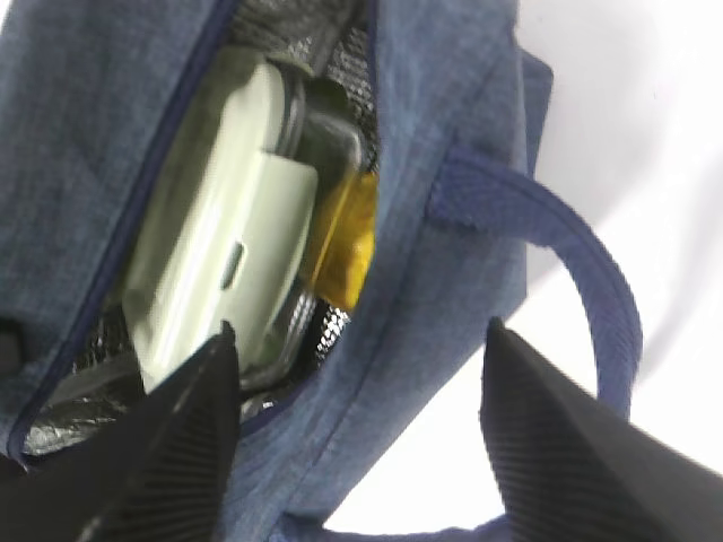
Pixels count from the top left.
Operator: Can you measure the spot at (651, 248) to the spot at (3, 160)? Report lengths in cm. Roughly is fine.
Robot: 26 centimeters.
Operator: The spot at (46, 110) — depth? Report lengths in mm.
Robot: 165 millimeters.
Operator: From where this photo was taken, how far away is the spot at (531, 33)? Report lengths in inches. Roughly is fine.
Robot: 11 inches.
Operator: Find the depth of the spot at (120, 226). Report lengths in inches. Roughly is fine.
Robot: 8 inches.
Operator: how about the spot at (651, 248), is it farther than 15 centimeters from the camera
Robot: Yes.
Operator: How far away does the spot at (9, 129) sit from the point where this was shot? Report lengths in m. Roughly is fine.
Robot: 0.16 meters.
